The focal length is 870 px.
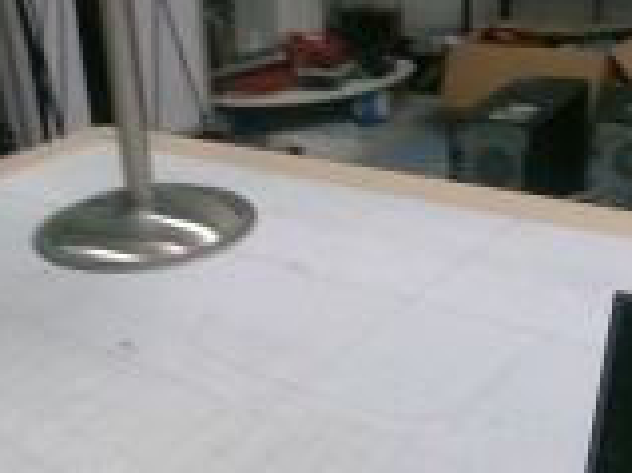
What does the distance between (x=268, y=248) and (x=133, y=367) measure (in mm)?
152

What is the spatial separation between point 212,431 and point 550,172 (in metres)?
1.676

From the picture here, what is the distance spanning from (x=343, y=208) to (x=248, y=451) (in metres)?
0.271

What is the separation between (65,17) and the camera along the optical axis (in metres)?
1.552

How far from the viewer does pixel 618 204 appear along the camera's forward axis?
192.9 centimetres

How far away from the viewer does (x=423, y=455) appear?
0.335m

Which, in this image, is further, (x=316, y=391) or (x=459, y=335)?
(x=459, y=335)

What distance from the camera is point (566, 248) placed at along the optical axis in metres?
0.513

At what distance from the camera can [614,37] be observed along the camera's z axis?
330.2 centimetres

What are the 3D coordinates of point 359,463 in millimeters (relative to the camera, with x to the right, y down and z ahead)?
(16, 87, 332)

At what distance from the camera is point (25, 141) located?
2287mm

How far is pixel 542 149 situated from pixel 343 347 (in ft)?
5.062

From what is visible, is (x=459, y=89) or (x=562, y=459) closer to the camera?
(x=562, y=459)

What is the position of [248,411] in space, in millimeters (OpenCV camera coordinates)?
(-29, 75, 366)

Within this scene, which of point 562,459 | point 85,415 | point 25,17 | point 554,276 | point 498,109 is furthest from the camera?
point 498,109

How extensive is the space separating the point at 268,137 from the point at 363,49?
0.667m

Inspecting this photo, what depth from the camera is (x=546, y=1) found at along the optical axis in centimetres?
368.9

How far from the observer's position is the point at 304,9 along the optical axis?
3579 millimetres

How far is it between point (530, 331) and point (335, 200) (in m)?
0.207

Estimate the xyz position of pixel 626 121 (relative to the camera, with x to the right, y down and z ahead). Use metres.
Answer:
(0.618, -0.228, 1.890)

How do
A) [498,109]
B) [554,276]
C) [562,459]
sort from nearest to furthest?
[562,459], [554,276], [498,109]

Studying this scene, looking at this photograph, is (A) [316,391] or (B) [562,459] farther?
(A) [316,391]

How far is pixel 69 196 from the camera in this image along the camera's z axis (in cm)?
63.8
